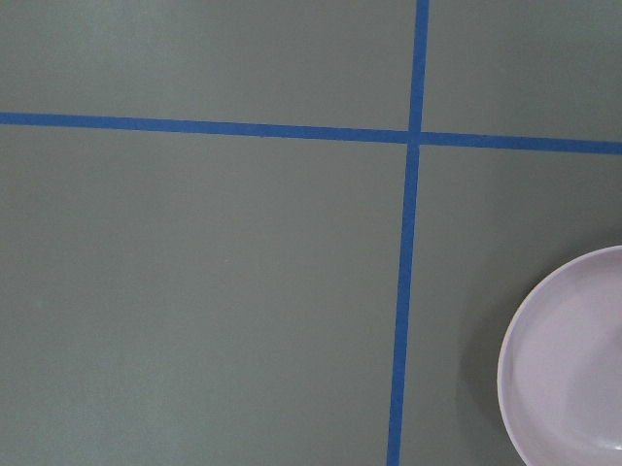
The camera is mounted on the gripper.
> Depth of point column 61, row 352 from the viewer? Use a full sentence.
The depth of point column 61, row 352 is 38.3 centimeters.
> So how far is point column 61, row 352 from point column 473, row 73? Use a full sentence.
Between point column 61, row 352 and point column 473, row 73, the distance is 41.1 centimeters.
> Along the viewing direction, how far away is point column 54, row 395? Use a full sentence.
Point column 54, row 395 lies at roughly 38.5 centimeters from the camera.
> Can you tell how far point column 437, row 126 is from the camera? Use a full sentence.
From the lens, point column 437, row 126 is about 35.8 centimeters away.
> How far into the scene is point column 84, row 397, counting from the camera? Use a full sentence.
From the lens, point column 84, row 397 is about 38.3 centimeters away.
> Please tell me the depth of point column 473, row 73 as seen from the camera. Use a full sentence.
The distance from the camera to point column 473, row 73 is 35.6 centimeters.
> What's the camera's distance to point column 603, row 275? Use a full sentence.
From the viewpoint of this photo, point column 603, row 275 is 34.2 centimeters away.
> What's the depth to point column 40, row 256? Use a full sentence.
Seen from the camera, point column 40, row 256 lies at a depth of 38.3 centimeters.
